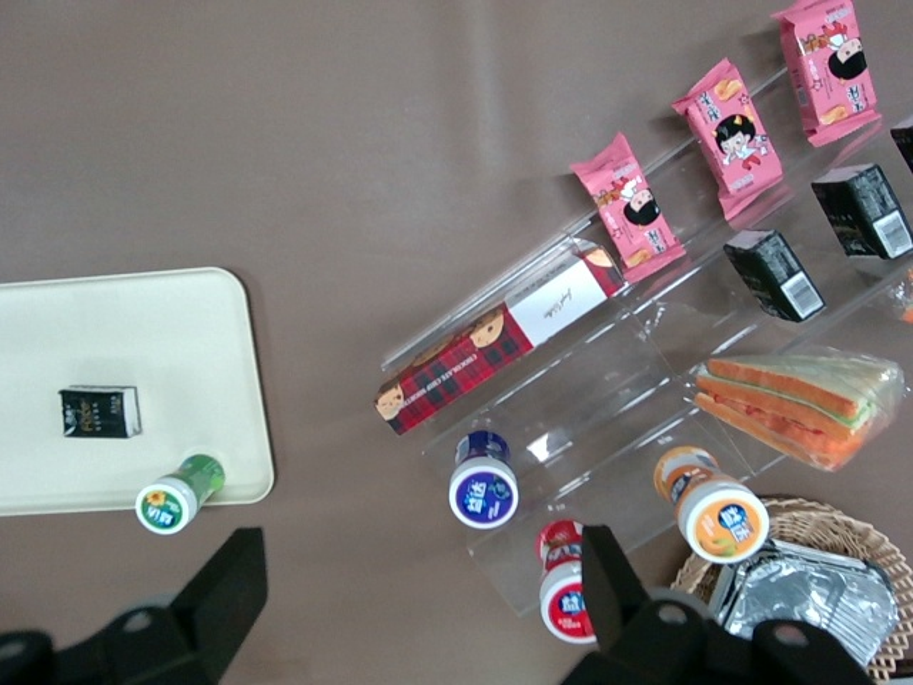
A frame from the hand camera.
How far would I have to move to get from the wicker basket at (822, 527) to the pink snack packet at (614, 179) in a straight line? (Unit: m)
0.419
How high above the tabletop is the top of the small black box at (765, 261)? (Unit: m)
0.145
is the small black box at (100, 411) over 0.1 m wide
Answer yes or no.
No
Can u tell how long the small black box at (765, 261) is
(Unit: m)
0.082
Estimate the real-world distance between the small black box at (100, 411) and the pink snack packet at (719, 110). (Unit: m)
0.677
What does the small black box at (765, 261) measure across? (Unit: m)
0.042
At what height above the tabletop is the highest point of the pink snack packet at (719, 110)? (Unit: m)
0.068
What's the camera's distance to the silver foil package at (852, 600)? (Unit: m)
0.529
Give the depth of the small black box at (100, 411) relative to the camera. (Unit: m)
0.585
